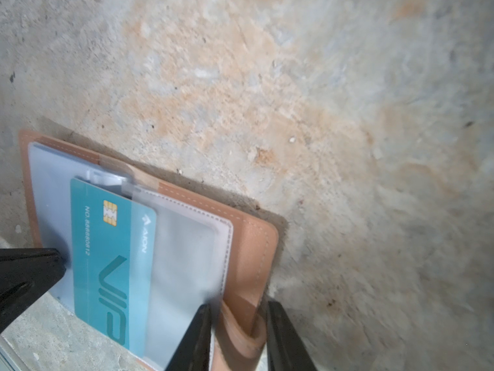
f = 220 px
### Tell me the end-effector-frame translation to the teal VIP credit card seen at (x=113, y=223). I need it in centimeters. Return JSON. Positive means right and down and forward.
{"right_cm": -6.8, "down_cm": -2.0, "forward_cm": 3.3}

### to point at the tan card holder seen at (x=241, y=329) how must the gripper move in left right and up down
I need it in centimeters. Return JSON. Use signs: + is right and down.
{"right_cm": 0.0, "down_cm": 0.9}

### If I'm looking through this camera, how far away is the tan card holder (centimeters)? Return JSON.
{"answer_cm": 9.8}

